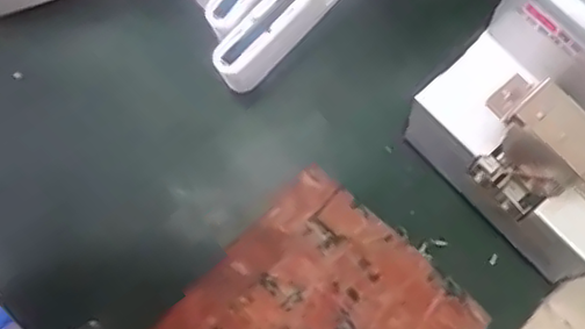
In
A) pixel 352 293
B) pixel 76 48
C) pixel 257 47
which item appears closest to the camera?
pixel 352 293

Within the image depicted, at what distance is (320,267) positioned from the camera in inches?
15.03

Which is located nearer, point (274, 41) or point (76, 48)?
point (274, 41)

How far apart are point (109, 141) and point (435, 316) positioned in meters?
0.257

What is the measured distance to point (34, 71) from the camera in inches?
18.28

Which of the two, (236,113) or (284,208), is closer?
(284,208)

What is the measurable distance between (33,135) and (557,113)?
0.332 meters

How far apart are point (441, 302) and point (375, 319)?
36 millimetres

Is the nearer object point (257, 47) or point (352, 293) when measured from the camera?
point (352, 293)

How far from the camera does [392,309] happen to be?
0.374 meters

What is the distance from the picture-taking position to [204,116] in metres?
0.512

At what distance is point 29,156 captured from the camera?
47.4 cm

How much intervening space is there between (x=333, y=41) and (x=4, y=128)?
231 mm

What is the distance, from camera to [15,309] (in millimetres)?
418

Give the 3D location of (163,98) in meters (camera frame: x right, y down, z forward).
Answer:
(-0.092, -0.048, 0.497)

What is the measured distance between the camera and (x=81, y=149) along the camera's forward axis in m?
0.489

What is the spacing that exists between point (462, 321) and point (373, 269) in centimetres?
5.3

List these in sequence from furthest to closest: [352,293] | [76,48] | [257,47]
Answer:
1. [76,48]
2. [257,47]
3. [352,293]

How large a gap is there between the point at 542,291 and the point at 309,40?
0.231m

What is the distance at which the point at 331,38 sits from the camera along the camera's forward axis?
0.503 meters

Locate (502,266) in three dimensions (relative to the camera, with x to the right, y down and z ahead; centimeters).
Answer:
(12.4, 6.0, 41.4)

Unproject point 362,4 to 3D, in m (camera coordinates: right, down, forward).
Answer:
(0.051, -0.116, 0.494)

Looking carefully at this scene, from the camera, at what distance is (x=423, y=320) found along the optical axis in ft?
1.213
